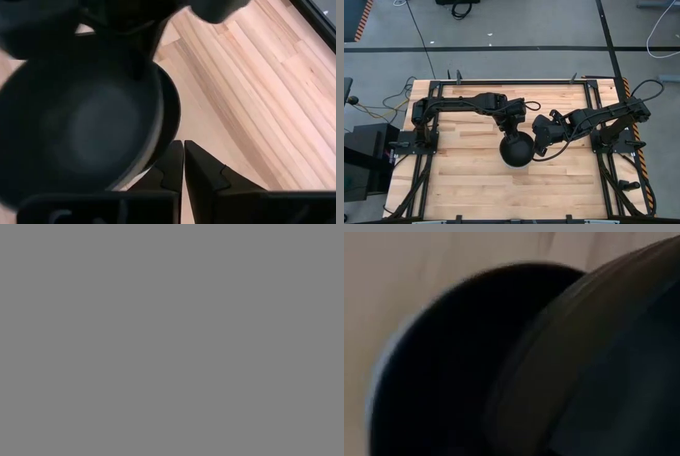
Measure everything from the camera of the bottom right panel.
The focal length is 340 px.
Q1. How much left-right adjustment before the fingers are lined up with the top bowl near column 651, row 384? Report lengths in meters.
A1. My estimate is 0.066 meters right.

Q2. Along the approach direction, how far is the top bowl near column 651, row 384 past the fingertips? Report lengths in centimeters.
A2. Around 3.4 centimeters to go.

